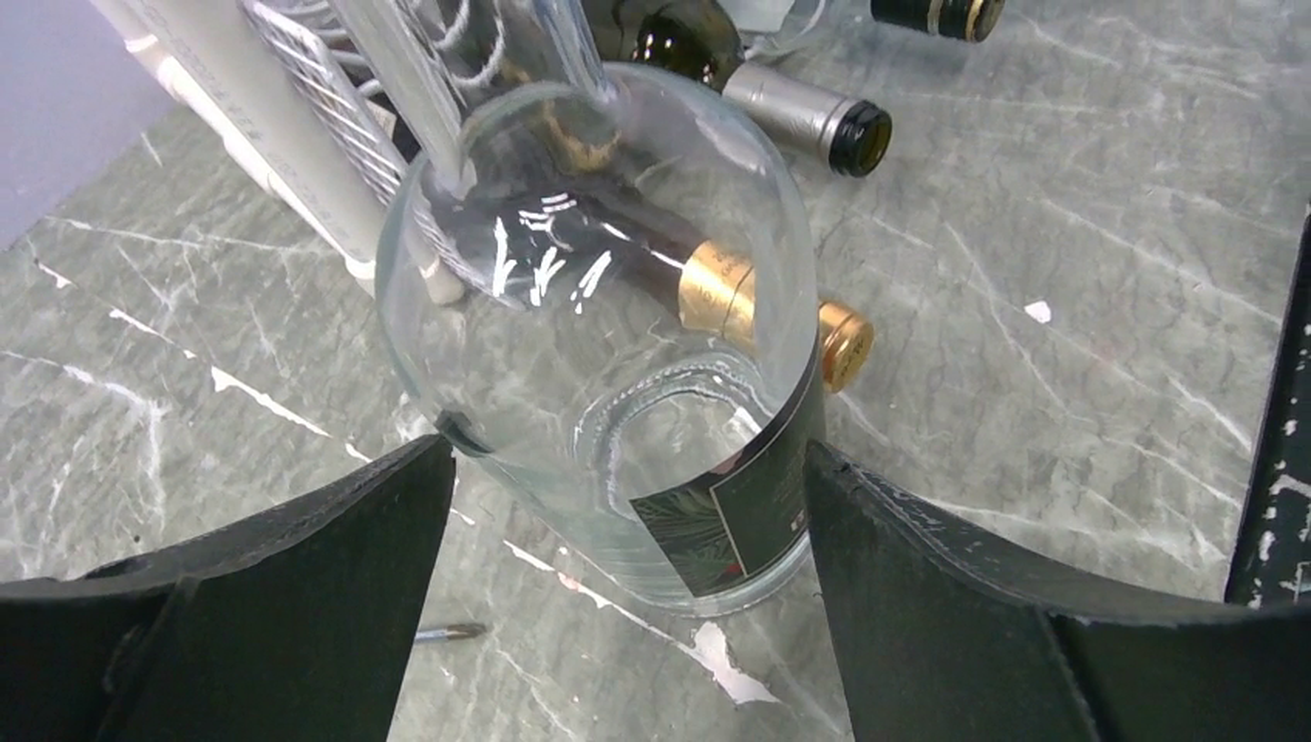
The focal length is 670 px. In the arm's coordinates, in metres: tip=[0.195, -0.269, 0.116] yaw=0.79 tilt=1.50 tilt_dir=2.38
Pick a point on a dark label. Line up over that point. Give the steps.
Dark label: at (725, 521)
Spot straight below the gripper: (626, 453)
Gap right in the picture ≈ 0.020 m
Gap up in the picture ≈ -0.013 m
Picture right, in the arm's axes = (cos(yaw), sin(yaw)) = (cos(0.79), sin(0.79)) = (0.704, 0.710)
Picture up, in the arm's axes = (-sin(yaw), cos(yaw)) = (-0.710, 0.704)
Move = gap right * picture right + gap up * picture up = 0.020 * (0.704, 0.710) + (-0.013) * (-0.710, 0.704) = (0.023, 0.005) m
New position = tip + move = (0.195, -0.269) + (0.023, 0.005) = (0.218, -0.264) m
Distance to move = sqrt(0.023^2 + 0.005^2) = 0.024 m
Lined up to begin with (within 0.02 m)? 0.024 >= 0.02, so no
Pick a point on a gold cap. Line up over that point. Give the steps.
Gold cap: at (844, 325)
Spot straight below the gripper: (626, 453)
Gap right in the picture ≈ 0.057 m
Gap up in the picture ≈ 0.069 m
Picture right, in the arm's axes = (cos(yaw), sin(yaw)) = (cos(0.79), sin(0.79)) = (0.704, 0.710)
Picture up, in the arm's axes = (-sin(yaw), cos(yaw)) = (-0.710, 0.704)
Move = gap right * picture right + gap up * picture up = 0.057 * (0.704, 0.710) + 0.069 * (-0.710, 0.704) = (-0.009, 0.089) m
New position = tip + move = (0.195, -0.269) + (-0.009, 0.089) = (0.186, -0.180) m
Distance to move = sqrt((-0.009)^2 + 0.089^2) = 0.089 m
Lined up to begin with (within 0.02 m)? 0.089 >= 0.02, so no
